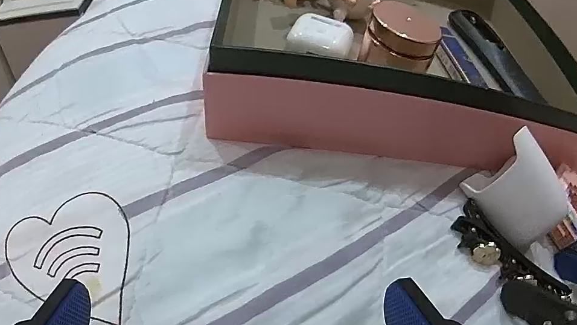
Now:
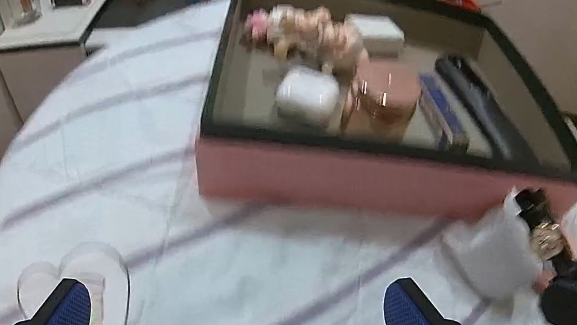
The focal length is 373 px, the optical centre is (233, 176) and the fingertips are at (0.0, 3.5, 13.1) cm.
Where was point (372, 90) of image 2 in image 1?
[390, 26]
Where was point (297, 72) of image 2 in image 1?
[308, 17]
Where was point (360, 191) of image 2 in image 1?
[380, 132]
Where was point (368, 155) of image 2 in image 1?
[387, 94]
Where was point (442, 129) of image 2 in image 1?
[461, 77]
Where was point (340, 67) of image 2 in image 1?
[353, 15]
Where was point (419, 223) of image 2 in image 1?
[440, 172]
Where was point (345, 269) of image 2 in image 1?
[367, 216]
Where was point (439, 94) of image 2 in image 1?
[455, 44]
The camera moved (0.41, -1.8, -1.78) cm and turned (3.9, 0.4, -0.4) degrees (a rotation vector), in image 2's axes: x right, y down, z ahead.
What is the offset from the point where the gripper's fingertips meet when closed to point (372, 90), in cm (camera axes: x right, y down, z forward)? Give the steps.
In image 1: (390, 26)
Lens distortion: too large to triangulate
Estimated depth ≈ 20.7 cm
Right of the camera ≈ 8.2 cm
Down from the camera ≈ -5.1 cm
Offset = (right, down, depth) − fingertips = (8.2, -5.1, 20.7) − (0.0, 3.5, 13.1) = (8.2, -8.6, 7.6) cm
Would closing now pinch that exact spot? no
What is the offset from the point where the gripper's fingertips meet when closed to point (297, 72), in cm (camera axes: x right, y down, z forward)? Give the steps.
In image 1: (308, 17)
Lens distortion: too large to triangulate
Estimated depth ≈ 26.6 cm
Right of the camera ≈ 4.7 cm
Down from the camera ≈ -7.6 cm
Offset = (right, down, depth) − fingertips = (4.7, -7.6, 26.6) − (0.0, 3.5, 13.1) = (4.7, -11.1, 13.5) cm
Would closing now pinch that exact spot? no
